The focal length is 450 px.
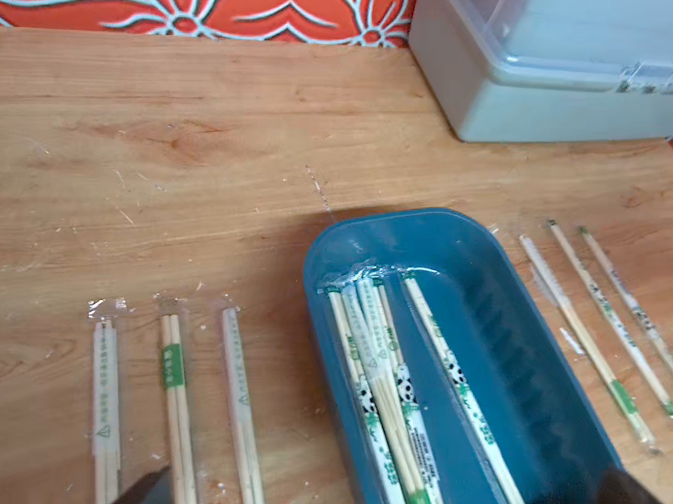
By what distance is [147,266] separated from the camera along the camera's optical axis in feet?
1.148

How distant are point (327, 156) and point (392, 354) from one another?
20.5 cm

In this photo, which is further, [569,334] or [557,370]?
[569,334]

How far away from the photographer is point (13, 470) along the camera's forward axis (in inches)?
10.56

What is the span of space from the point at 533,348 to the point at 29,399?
329 mm

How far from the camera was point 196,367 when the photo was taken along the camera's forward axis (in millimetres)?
317

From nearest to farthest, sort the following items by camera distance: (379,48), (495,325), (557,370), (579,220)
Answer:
(557,370) → (495,325) → (579,220) → (379,48)

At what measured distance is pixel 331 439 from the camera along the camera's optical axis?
0.307m

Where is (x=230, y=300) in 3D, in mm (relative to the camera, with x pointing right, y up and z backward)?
(-78, -33, -348)

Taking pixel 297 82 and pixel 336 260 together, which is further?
pixel 297 82

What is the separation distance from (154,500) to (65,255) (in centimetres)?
29.7

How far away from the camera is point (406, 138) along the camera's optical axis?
0.495 meters

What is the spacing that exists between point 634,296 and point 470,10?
0.329 m

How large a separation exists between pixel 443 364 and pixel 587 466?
11.4 cm

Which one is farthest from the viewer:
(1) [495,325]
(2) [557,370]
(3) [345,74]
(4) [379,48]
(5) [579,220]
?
(4) [379,48]

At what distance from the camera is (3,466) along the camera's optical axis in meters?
0.268

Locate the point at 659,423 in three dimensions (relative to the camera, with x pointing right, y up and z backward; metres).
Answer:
(0.277, -0.138, -0.363)

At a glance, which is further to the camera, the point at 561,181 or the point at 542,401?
the point at 561,181

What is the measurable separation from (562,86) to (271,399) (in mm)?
408

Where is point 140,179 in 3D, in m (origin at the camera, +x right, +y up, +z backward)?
(-0.162, 0.057, -0.392)

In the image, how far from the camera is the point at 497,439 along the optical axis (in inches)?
12.78

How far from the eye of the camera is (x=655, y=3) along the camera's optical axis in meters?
0.420

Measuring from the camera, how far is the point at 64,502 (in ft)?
0.867
